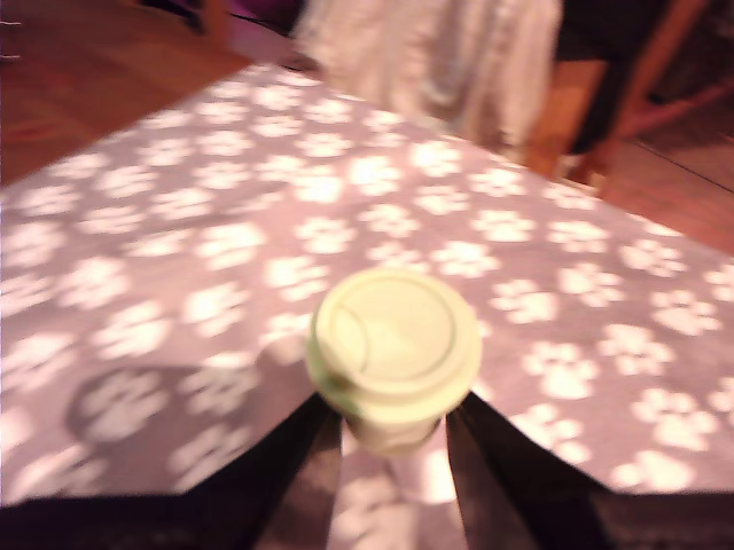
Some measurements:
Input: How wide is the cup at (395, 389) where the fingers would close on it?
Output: The real width of the cup at (395, 389) is roughly 1.3 inches.
